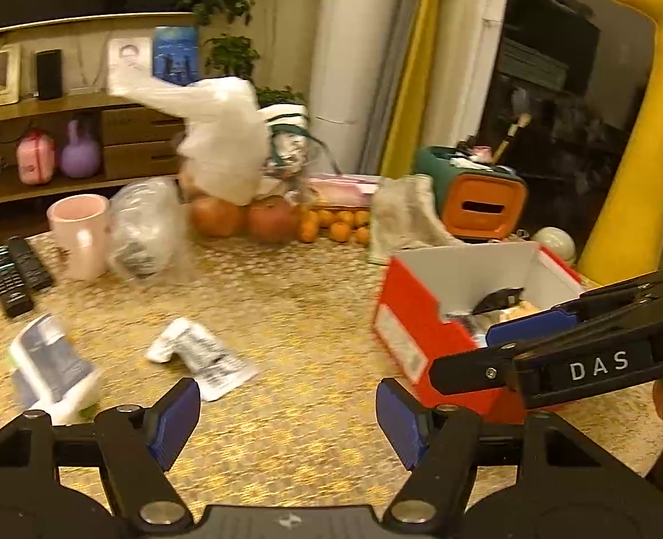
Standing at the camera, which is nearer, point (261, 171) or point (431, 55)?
point (261, 171)

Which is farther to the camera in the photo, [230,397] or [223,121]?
[223,121]

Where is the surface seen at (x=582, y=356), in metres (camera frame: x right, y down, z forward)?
(0.098, 0.032, 0.143)

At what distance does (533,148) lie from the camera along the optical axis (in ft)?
8.331

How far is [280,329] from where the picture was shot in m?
0.504

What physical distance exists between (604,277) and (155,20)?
190.1 cm

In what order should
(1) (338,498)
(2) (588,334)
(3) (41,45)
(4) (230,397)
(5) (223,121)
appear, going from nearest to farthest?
(2) (588,334)
(1) (338,498)
(4) (230,397)
(5) (223,121)
(3) (41,45)

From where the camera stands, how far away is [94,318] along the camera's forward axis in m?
0.456

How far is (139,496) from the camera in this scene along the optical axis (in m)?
0.058

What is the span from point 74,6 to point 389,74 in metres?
1.359

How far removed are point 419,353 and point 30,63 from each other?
6.280ft

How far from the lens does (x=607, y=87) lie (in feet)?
7.752

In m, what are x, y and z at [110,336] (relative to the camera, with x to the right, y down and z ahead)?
(-0.250, 0.076, 0.437)

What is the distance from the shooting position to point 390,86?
167.5 centimetres

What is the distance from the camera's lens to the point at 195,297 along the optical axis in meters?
0.527

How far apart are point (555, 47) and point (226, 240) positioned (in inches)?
89.43

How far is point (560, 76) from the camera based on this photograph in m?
1.942

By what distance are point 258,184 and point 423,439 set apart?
0.547m

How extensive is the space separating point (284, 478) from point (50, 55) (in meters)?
1.829

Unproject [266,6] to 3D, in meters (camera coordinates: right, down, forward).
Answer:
(-0.252, -1.147, 1.593)

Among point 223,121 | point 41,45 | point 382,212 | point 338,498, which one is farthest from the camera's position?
point 41,45

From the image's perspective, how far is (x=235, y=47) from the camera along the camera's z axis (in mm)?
1620

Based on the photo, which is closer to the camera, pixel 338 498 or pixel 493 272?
pixel 338 498
